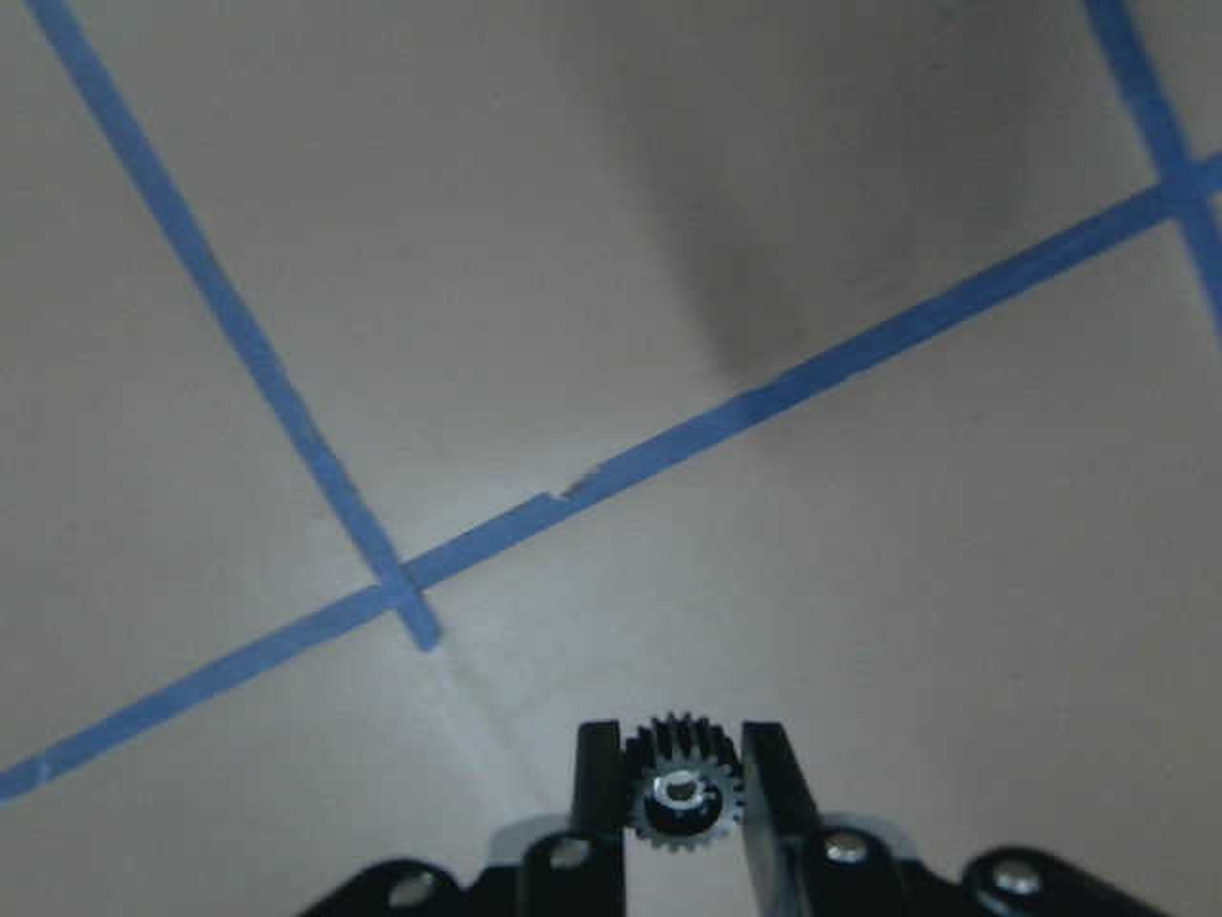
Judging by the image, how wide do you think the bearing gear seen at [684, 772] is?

1.8 cm.

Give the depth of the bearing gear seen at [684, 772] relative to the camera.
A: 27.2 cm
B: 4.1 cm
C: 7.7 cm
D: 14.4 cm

D: 14.4 cm

